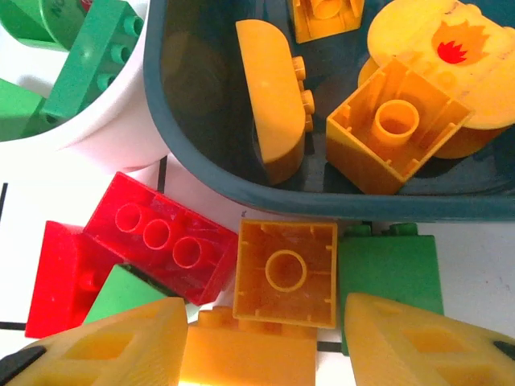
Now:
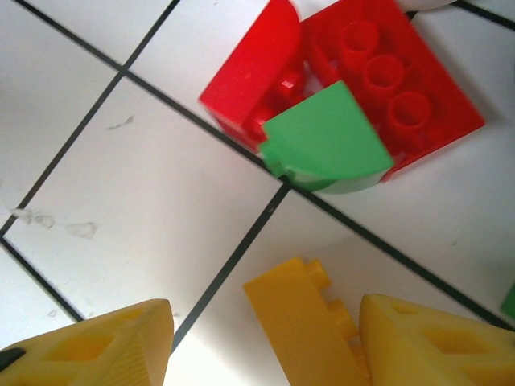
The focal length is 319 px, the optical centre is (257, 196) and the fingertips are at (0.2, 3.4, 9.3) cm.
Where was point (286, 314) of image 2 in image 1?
out of view
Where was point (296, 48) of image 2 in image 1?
[80, 255]
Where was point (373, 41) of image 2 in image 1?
[139, 214]
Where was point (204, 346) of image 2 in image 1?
out of view
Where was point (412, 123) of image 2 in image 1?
[193, 260]
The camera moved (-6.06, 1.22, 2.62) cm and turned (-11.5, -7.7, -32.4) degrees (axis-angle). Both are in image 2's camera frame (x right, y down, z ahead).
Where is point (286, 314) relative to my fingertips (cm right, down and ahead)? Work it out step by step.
Match in image 1: out of view, so can't triangulate
Depth ≈ 10.8 cm
Right of the camera = (x - centre x) × depth / focal length = (286 - 257) × 10.8 / 319 = 1.0 cm
Down from the camera = (y - centre y) × depth / focal length = (314 - 196) × 10.8 / 319 = 4.0 cm
Offset = (right, down, depth) - fingertips = (1.0, 4.0, 10.8) - (0.2, 3.4, 9.3) = (0.8, 0.6, 1.5) cm
Between the fingers? maybe
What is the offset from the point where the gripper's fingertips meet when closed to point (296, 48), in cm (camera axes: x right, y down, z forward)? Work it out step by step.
Match in image 1: (80, 255)
Lens distortion: small
Corrected for the turn = (80, 255) rotated by (11.5, 7.7, 32.4) degrees = (142, 105)
Disparity in x = 142 - 296 = -154 px
Pixels from centre = 142 - 257 = -115 px
Depth = (focal length × move right - pixels from centre × move ahead) / disparity = (319 × (-6.06) - (-115) × 2.62) / (-154) = (-1933.14 - (-301.3)) / (-154) = -1631.84 / (-154) = 10.6 cm
Right of the camera = (x - centre x) × depth / focal length = (296 - 257) × 10.6 / 319 = 1.3 cm
Down from the camera = (y - centre y) × depth / focal length = (48 - 196) × 10.6 / 319 = -4.9 cm
Offset = (right, down, depth) - fingertips = (1.3, -4.9, 10.6) - (0.2, 3.4, 9.3) = (1.1, -8.3, 1.3) cm
Between the fingers? no
